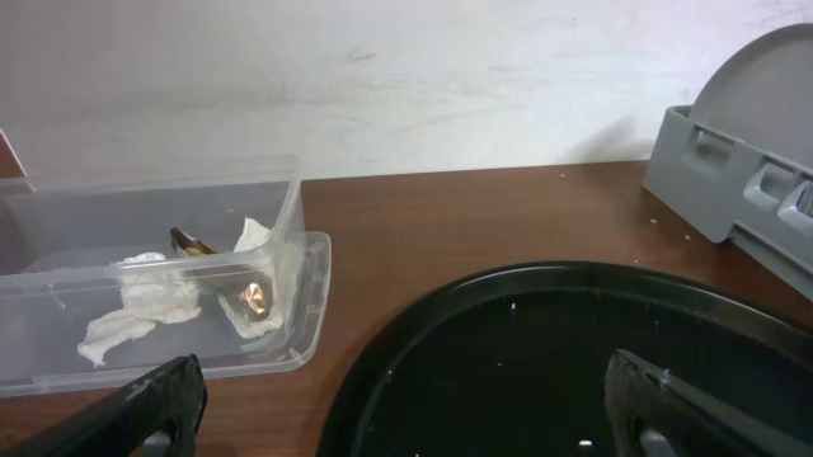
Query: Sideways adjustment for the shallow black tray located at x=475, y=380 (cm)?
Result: right by 4.8
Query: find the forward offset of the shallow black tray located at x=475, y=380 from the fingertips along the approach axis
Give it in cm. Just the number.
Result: 14.5
